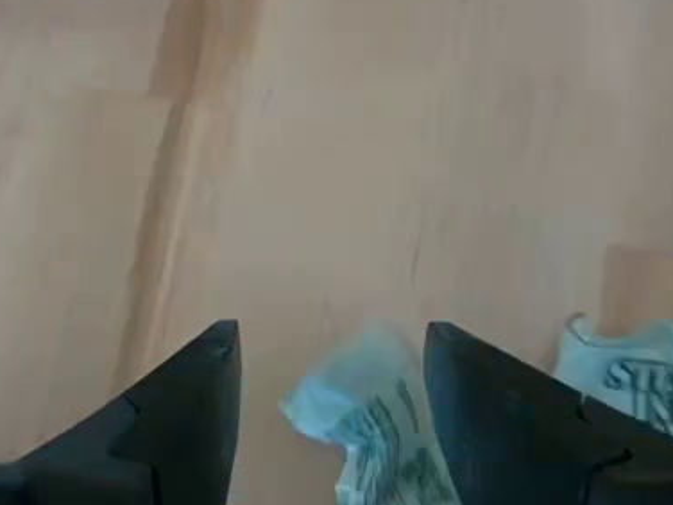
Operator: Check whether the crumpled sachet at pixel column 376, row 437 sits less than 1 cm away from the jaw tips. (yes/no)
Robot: No.
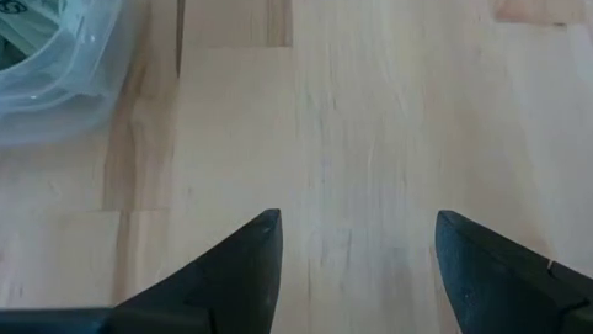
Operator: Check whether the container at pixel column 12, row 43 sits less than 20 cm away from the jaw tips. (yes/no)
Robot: Yes.
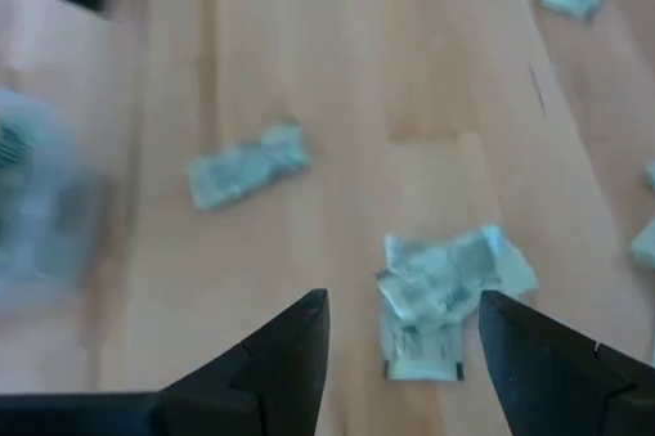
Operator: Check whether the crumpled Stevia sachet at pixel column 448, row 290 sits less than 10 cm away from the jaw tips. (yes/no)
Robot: Yes.
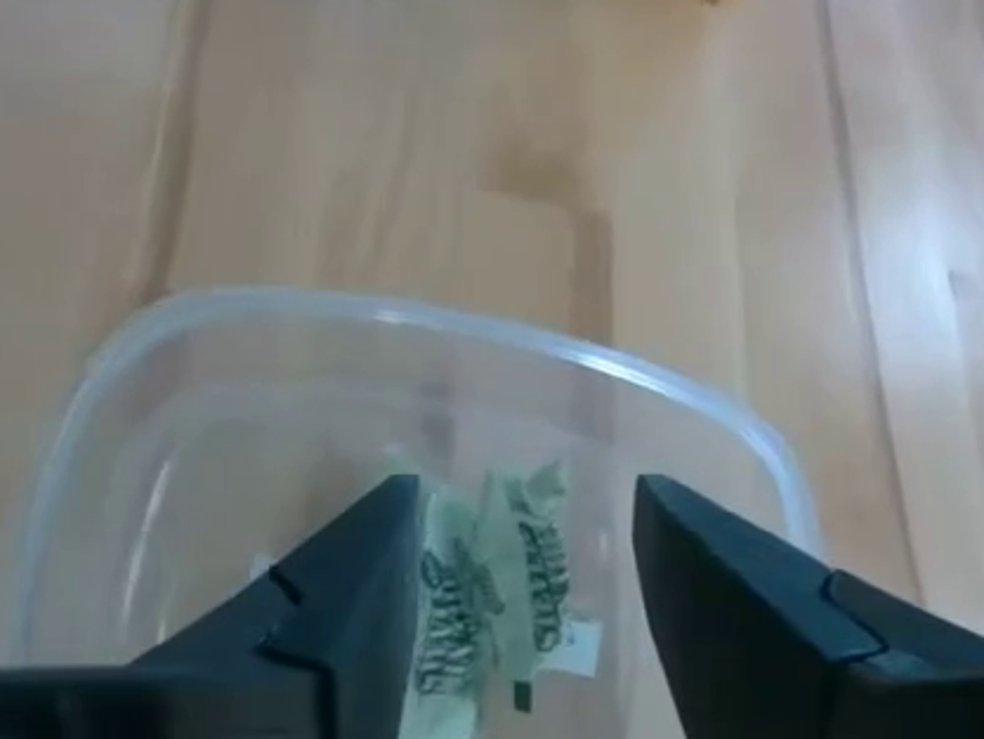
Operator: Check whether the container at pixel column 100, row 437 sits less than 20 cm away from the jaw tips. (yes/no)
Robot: Yes.
